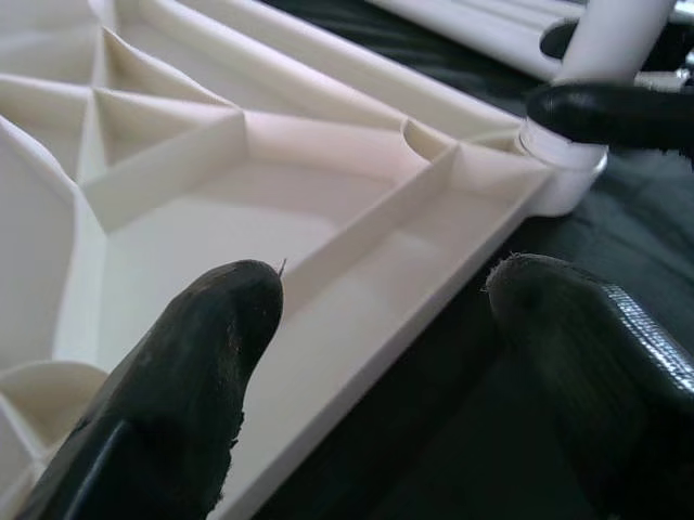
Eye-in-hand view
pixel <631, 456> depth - 0.06m.
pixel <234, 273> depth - 0.09m.
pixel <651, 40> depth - 0.22m.
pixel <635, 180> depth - 0.34m.
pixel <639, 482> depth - 0.06m.
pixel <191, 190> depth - 0.26m.
